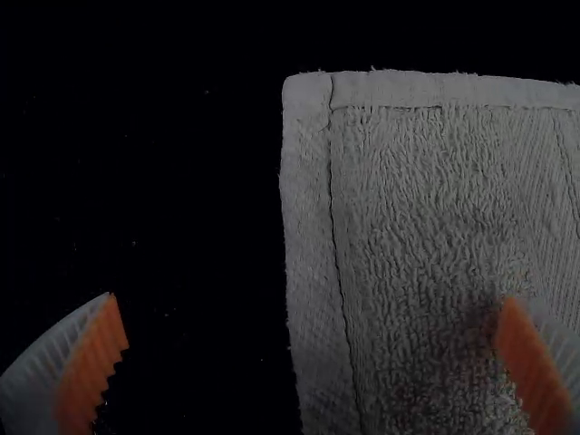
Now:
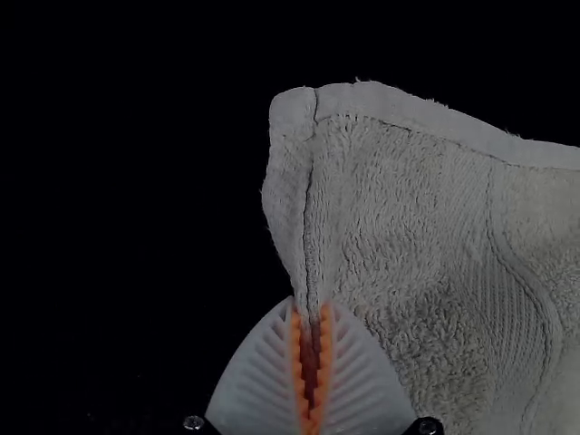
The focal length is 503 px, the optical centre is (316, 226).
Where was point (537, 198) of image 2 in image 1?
out of view
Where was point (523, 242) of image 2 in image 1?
out of view
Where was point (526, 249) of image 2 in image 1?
out of view
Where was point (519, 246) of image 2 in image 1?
out of view
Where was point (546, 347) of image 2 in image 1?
out of view
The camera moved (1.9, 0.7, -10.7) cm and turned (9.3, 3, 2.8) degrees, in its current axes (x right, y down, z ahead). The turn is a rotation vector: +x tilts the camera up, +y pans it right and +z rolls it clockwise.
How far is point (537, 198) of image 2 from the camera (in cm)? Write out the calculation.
In image 1: out of view, so can't triangulate
Depth: about 18.3 cm
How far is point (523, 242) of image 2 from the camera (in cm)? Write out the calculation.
In image 1: out of view, so can't triangulate
Depth: about 17.6 cm
